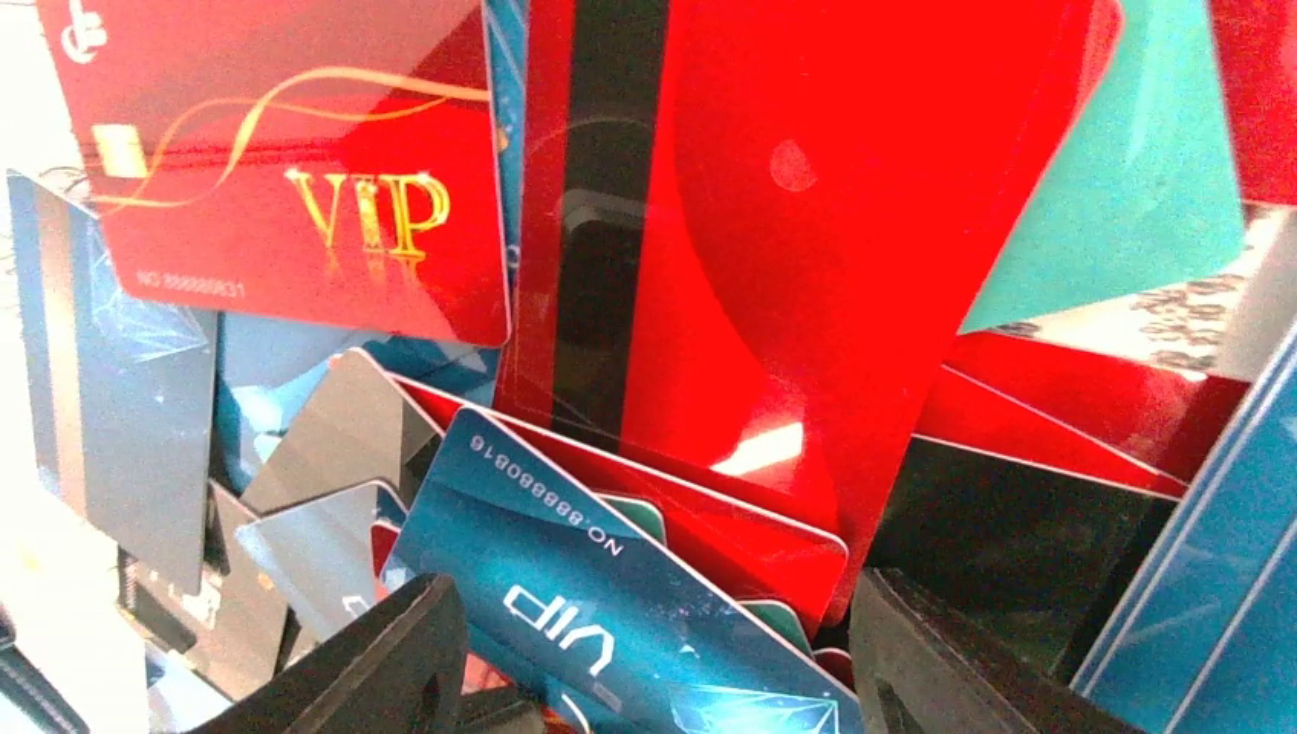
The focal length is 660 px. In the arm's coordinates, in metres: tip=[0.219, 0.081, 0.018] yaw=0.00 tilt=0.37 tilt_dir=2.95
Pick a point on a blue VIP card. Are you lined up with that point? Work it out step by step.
Blue VIP card: at (597, 618)
Where the gripper would land: (672, 591)
Offset right in the picture ~ -0.013 m
Offset up in the picture ~ -0.008 m
Picture right, in the arm's axes = (cos(yaw), sin(yaw)) = (cos(0.00), sin(0.00)) = (1.000, 0.000)
Picture up, in the arm's axes = (-sin(yaw), cos(yaw)) = (0.000, 1.000)
Move = offset right * picture right + offset up * picture up = -0.013 * (1.000, 0.000) + (-0.008) * (0.000, 1.000) = (-0.013, -0.008) m
New position = tip + move = (0.219, 0.081) + (-0.013, -0.008) = (0.206, 0.073) m
Distance to move = sqrt((-0.013)**2 + (-0.008)**2) = 0.015 m
Lined up (within 0.02 m)? 0.015 < 0.02, so yes
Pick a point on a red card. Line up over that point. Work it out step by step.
Red card: at (285, 130)
Where the gripper would land: (672, 591)
Offset right in the picture ~ -0.060 m
Offset up in the picture ~ 0.066 m
Picture right, in the arm's axes = (cos(yaw), sin(yaw)) = (cos(0.00), sin(0.00)) = (1.000, 0.000)
Picture up, in the arm's axes = (-sin(yaw), cos(yaw)) = (0.000, 1.000)
Move = offset right * picture right + offset up * picture up = -0.060 * (1.000, 0.000) + 0.066 * (0.000, 1.000) = (-0.060, 0.066) m
New position = tip + move = (0.219, 0.081) + (-0.060, 0.066) = (0.159, 0.147) m
Distance to move = sqrt((-0.060)**2 + 0.066**2) = 0.089 m
Lined up before the move (within 0.02 m)? 0.089 >= 0.02, so no
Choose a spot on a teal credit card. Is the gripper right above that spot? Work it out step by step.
Teal credit card: at (1127, 228)
Where the gripper would land: (672, 591)
Offset right in the picture ~ 0.048 m
Offset up in the picture ~ 0.055 m
Picture right, in the arm's axes = (cos(yaw), sin(yaw)) = (cos(0.00), sin(0.00)) = (1.000, 0.000)
Picture up, in the arm's axes = (-sin(yaw), cos(yaw)) = (0.000, 1.000)
Move = offset right * picture right + offset up * picture up = 0.048 * (1.000, 0.000) + 0.055 * (0.000, 1.000) = (0.048, 0.055) m
New position = tip + move = (0.219, 0.081) + (0.048, 0.055) = (0.267, 0.136) m
Distance to move = sqrt(0.048**2 + 0.055**2) = 0.073 m
Lined up (within 0.02 m)? 0.073 >= 0.02, so no
